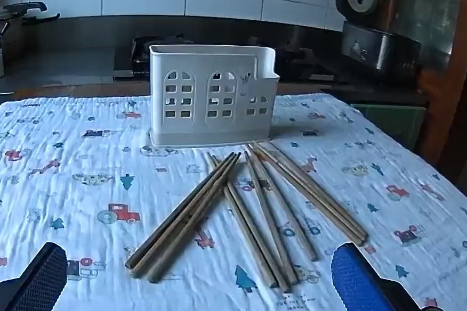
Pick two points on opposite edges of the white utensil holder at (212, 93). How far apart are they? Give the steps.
Physical span ≈ 19.2 cm
Opposite edges: (151, 96), (276, 93)
Apparent span = sqrt((276 - 151)^2 + (96 - 93)^2) = 125 px
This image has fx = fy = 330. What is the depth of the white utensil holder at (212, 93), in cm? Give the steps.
Distance = focal length * physical span / apparent span = 330 * 19.2 / 125 = 50.7 cm
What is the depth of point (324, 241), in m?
0.331
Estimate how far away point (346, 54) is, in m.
1.186
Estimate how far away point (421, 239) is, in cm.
33.0
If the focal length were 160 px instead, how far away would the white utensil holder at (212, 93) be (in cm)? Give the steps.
Distance = focal length * physical span / apparent span = 160 * 19.2 / 125 = 24.6 cm
